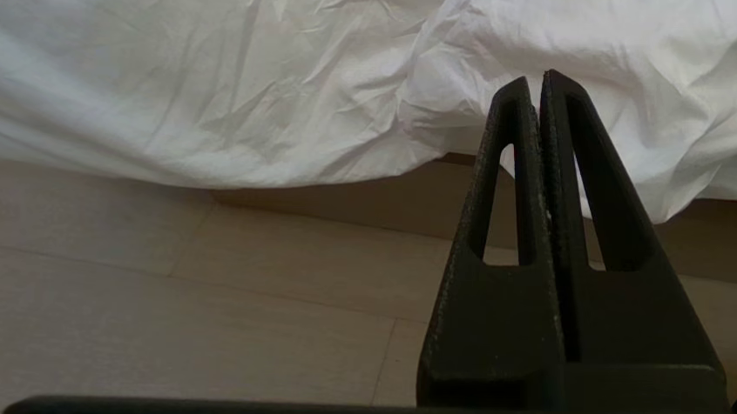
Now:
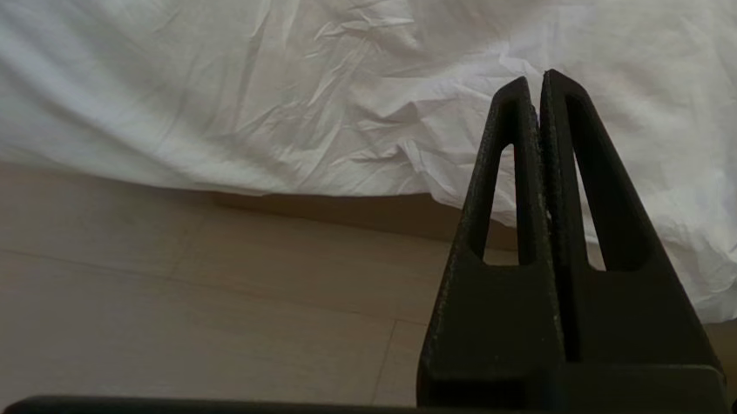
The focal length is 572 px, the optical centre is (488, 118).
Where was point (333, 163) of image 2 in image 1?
[331, 146]
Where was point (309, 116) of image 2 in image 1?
[312, 93]
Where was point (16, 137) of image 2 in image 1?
[10, 132]
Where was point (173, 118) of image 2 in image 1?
[171, 102]
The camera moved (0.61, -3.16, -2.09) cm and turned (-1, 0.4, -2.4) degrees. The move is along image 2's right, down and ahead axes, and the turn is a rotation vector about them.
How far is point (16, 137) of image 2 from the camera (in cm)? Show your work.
In image 1: (10, 132)
Lens distortion: small
Corrected for the turn = (10, 132) rotated by (1, -0.4, 2.4) degrees = (3, 102)
Parallax in y = 102 - 137 = -35 px
Pixels from centre = 102 - 118 = -16 px
Depth = (focal length * move down - pixels from centre * move ahead) / parallax = (572 * (-3.16) - (-16) * (-2.09)) / (-35) = (-1807.52 - 33.44) / (-35) = -1840.96 / (-35) = 52.6 cm
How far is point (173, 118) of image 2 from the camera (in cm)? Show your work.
In image 1: (171, 102)
Lens distortion: small
Corrected for the turn = (171, 102) rotated by (1, -0.4, 2.4) degrees = (167, 79)
Parallax in y = 79 - 118 = -39 px
Pixels from centre = 79 - 118 = -39 px
Depth = (focal length * move down - pixels from centre * move ahead) / parallax = (572 * (-3.16) - (-39) * (-2.09)) / (-39) = (-1807.52 - 81.51) / (-39) = -1889.03 / (-39) = 48.4 cm
